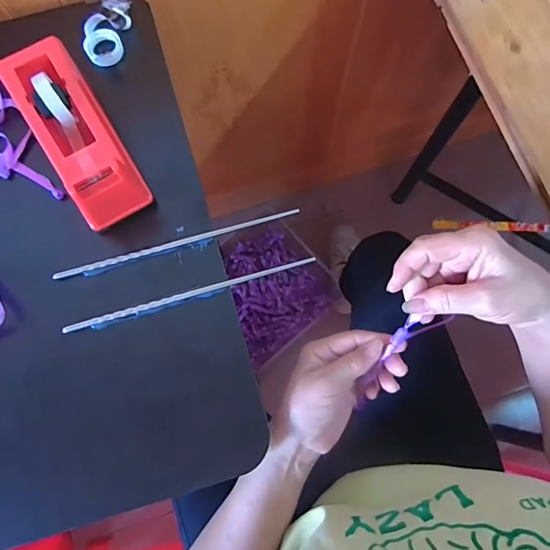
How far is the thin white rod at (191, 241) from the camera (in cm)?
37.0
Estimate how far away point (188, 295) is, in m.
0.357
